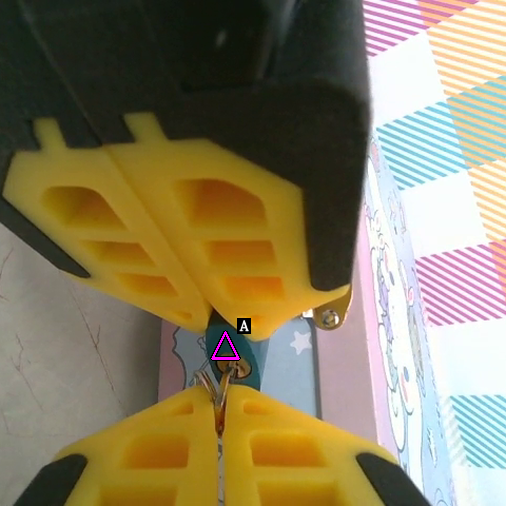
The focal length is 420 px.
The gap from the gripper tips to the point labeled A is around 0.016m.
